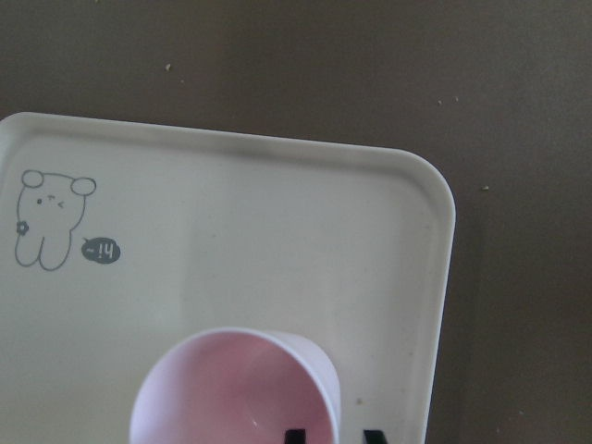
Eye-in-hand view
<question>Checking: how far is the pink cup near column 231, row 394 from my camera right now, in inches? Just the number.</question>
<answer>8.8</answer>
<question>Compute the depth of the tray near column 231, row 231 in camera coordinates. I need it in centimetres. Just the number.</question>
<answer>24.9</answer>
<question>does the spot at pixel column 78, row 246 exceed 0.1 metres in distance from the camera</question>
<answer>Yes.</answer>
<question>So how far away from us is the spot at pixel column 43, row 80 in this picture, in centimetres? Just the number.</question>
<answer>30.1</answer>
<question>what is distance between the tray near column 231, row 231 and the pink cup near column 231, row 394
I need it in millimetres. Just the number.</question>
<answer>88</answer>
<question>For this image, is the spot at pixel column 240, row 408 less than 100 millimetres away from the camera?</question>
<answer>No.</answer>
